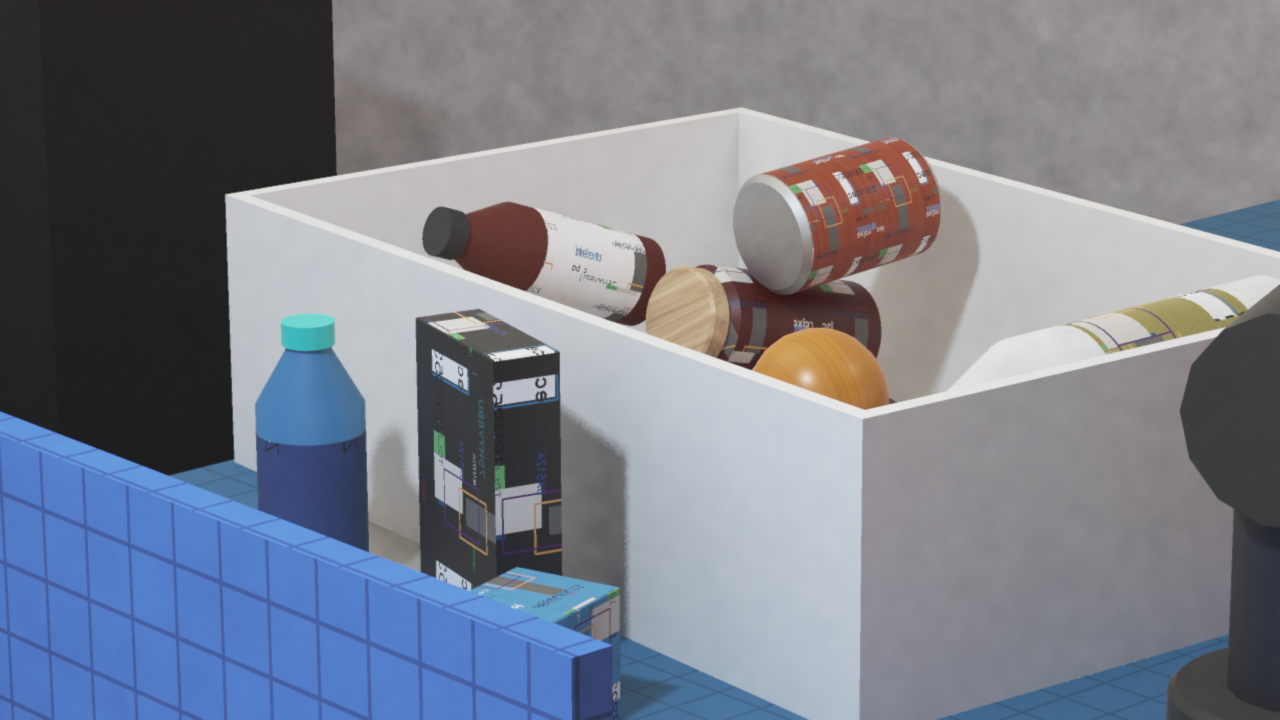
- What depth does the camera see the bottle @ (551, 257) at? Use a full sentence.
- The distance from the camera to the bottle @ (551, 257) comes out to 2.39 m.
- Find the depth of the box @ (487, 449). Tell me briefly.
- The depth of the box @ (487, 449) is 2.07 m.
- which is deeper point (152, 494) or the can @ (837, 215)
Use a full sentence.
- Between the can @ (837, 215) and point (152, 494), the one that lies farther from the camera is the can @ (837, 215).
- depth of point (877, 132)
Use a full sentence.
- From where the picture was taken, point (877, 132) is about 5.50 m away.
